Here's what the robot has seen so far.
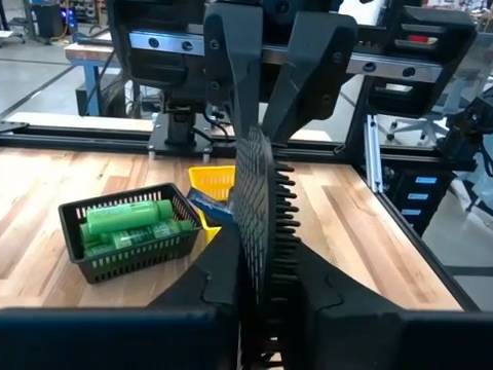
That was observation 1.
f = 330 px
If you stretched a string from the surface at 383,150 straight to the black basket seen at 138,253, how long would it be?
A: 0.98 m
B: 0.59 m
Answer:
B
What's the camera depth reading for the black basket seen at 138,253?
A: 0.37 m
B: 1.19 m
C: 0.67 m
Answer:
A
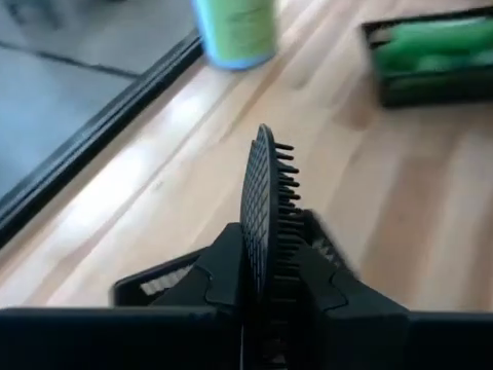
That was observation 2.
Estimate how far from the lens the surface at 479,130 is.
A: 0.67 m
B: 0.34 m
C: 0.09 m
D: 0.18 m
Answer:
B
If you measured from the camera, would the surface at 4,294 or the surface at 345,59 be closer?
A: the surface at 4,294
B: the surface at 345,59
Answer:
A
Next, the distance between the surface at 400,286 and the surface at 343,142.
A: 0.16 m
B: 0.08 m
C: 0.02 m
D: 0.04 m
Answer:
A
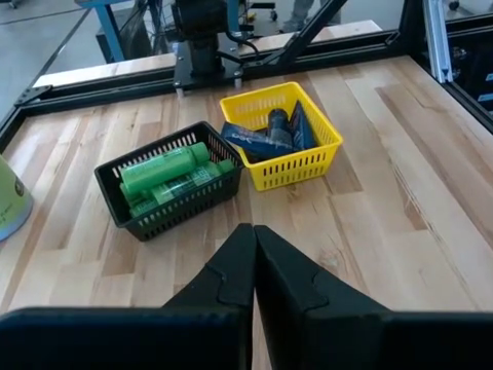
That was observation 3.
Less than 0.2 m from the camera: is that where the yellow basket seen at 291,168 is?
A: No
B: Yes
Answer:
A
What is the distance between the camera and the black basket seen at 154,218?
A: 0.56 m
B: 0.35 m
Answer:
B
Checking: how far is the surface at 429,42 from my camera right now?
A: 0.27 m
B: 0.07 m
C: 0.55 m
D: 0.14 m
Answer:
C
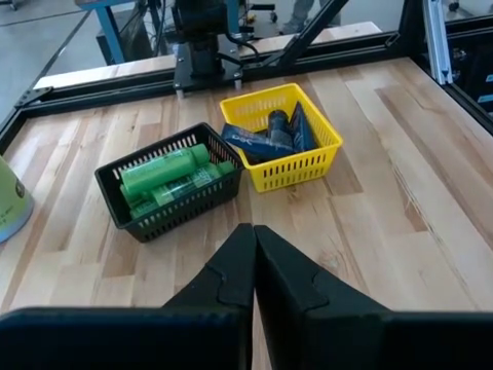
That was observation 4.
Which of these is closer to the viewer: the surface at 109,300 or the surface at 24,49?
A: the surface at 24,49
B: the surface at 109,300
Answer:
B
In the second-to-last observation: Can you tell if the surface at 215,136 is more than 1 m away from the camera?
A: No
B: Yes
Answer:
A
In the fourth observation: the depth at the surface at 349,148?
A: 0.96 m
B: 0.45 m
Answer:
B
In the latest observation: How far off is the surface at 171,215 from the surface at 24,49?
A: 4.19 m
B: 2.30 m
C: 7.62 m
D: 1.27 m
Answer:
A
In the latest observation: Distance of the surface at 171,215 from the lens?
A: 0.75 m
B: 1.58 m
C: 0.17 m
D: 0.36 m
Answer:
D
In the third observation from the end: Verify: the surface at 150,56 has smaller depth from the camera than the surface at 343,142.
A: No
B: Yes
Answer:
A
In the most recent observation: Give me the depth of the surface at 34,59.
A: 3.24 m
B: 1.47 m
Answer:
A
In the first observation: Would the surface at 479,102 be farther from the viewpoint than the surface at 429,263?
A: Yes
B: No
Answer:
A
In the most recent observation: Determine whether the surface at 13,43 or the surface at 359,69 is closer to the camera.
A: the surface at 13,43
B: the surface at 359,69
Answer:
B
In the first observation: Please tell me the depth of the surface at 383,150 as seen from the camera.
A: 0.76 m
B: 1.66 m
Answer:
A
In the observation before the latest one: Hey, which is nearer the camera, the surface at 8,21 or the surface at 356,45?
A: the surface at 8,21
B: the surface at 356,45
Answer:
B
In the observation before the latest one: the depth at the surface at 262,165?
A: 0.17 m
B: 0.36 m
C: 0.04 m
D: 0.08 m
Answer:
B
